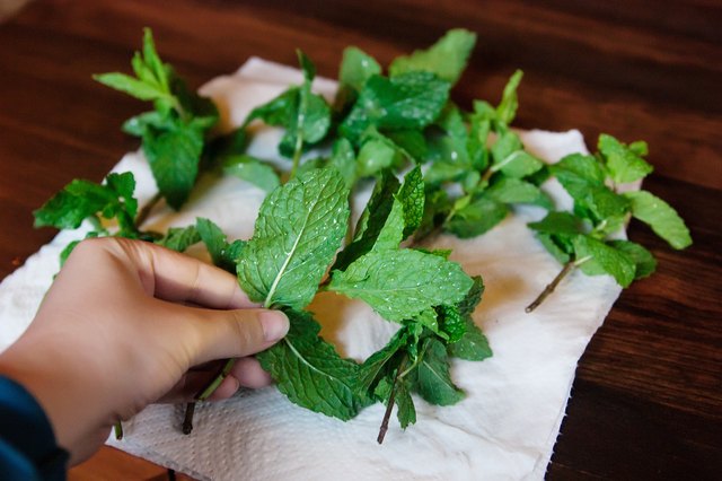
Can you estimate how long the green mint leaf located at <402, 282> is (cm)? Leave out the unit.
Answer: 6.3
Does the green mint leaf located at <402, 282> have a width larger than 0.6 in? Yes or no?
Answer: yes
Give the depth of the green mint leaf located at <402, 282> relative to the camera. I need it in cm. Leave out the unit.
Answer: 54.3
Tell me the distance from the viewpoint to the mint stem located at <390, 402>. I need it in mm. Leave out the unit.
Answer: 560
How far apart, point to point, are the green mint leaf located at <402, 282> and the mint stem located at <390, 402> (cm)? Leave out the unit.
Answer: 5.9
